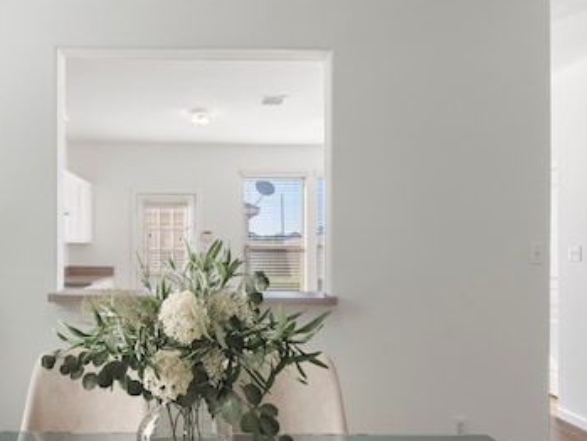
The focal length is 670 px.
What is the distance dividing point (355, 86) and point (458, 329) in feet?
4.38

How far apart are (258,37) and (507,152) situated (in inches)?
54.8

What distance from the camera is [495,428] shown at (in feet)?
11.6

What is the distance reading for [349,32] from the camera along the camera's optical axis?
3.52 metres

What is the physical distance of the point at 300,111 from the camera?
21.2 feet

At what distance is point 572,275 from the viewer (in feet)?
17.0

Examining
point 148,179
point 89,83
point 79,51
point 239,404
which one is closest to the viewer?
point 239,404

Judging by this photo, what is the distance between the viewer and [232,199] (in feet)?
27.6

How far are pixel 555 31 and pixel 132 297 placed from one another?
3.73m

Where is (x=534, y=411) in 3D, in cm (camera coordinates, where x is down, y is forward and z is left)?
(97, 358, -121)

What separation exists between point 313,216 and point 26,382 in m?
5.76

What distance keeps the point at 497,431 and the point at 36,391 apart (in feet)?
7.82

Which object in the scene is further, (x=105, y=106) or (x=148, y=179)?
(x=148, y=179)

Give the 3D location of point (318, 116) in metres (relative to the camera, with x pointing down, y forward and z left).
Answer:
(-1.01, 6.73, -0.23)

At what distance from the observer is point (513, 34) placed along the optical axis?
363cm

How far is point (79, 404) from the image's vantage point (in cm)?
224

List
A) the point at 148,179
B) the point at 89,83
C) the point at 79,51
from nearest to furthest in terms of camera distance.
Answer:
the point at 79,51, the point at 89,83, the point at 148,179

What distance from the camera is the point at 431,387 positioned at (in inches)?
138

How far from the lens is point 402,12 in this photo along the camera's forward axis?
3566 mm

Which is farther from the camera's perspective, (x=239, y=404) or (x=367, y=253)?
(x=367, y=253)

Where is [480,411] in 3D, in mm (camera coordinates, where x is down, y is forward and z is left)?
(974, 3547, -936)

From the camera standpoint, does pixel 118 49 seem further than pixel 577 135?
No

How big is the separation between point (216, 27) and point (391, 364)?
1.91 metres
